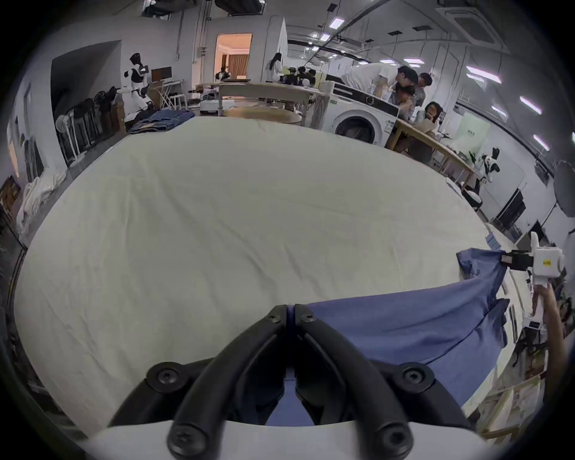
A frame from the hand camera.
Operator: Which has more distance from the camera: pixel [252, 142] or pixel [405, 108]?
[1] pixel [405, 108]
[2] pixel [252, 142]
Robot: 1
Operator: Depth reading at pixel [150, 291]?
[1] 108 mm
[2] 166 mm
Robot: 2
Operator: Can you measure pixel [413, 263] to pixel [150, 291]?
[1] 438 mm
[2] 140 mm
[3] 248 mm
Robot: 1
Operator: What's the depth of pixel [159, 249] in this frame?
[1] 206 mm
[2] 97 mm
[3] 45 mm
Robot: 1
Operator: Camera distance of pixel [413, 263]?
[1] 275 mm
[2] 586 mm
Robot: 1
Operator: How far back from the lens is pixel [236, 322]?
[1] 172 mm
[2] 290 mm
Robot: 1
